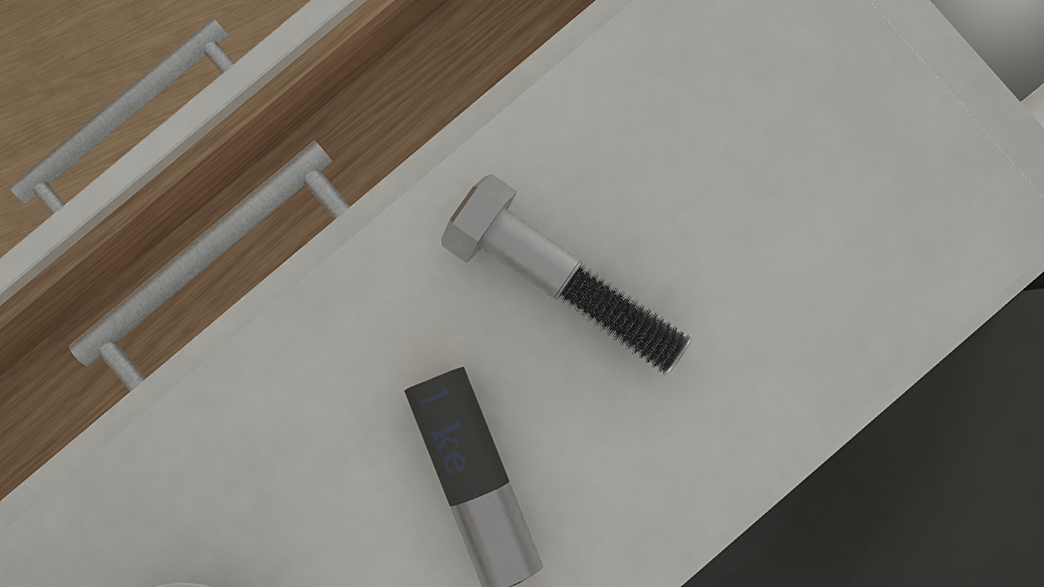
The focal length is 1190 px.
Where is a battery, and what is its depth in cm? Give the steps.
Location: (474, 479)
Edges: (445, 492), (504, 469)
Apparent size = √((504 - 445)² + (492 - 469)²) = 63 px
Real size ≈ 2.0 cm
Depth = focal length × real size / apparent size = 1190 × 2.0 / 63 = 37.8 cm
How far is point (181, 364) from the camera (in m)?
0.418
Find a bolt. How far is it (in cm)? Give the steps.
Location: (555, 271)
Edges: (460, 205), (679, 358)
Apparent size = √((679 - 460)² + (358 - 205)²) = 267 px
Real size ≈ 8.5 cm
Depth = focal length × real size / apparent size = 1190 × 8.5 / 267 = 37.9 cm
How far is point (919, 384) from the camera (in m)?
0.869
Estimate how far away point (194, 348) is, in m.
0.418
